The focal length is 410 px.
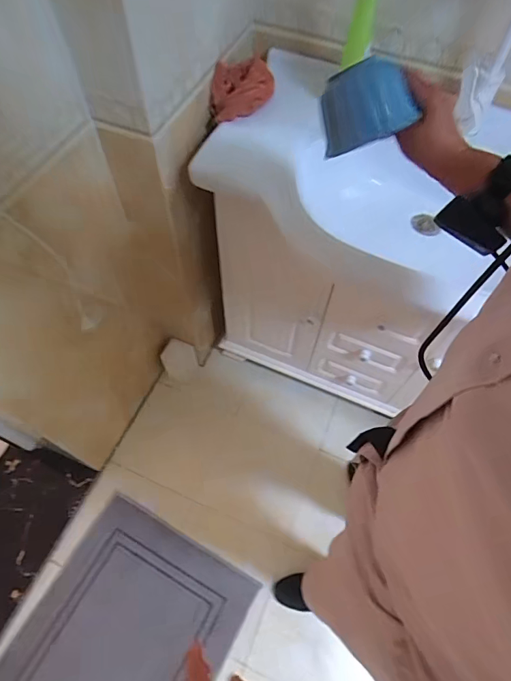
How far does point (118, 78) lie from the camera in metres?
0.594

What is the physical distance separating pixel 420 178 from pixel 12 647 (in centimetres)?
150.7

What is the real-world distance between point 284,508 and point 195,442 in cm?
36.0

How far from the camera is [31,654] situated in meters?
1.044

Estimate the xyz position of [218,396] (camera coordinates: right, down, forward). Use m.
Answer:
(-0.133, 0.201, 1.449)

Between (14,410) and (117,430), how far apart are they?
1.276 ft

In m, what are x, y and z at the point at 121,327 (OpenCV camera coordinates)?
(-0.409, -0.038, 1.239)

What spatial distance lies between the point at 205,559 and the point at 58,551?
423 mm

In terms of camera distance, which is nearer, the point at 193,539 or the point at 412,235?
the point at 412,235

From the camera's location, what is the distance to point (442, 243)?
35.40 inches

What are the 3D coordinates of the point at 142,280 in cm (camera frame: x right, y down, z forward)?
(-31.9, -17.0, 114.2)

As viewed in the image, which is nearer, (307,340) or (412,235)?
(412,235)

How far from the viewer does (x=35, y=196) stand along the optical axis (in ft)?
2.344

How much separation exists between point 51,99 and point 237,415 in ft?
3.418

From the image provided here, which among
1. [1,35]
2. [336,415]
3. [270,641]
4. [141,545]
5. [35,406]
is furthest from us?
[336,415]

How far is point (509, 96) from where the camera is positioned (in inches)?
30.20

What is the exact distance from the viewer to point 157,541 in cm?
117.1

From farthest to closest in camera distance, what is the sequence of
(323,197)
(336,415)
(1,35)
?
(336,415)
(323,197)
(1,35)

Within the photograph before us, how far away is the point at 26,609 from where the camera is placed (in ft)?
3.574

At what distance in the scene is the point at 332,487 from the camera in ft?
4.185

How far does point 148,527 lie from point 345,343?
777mm

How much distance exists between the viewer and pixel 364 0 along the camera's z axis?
72.3 centimetres

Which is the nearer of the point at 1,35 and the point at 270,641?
the point at 1,35
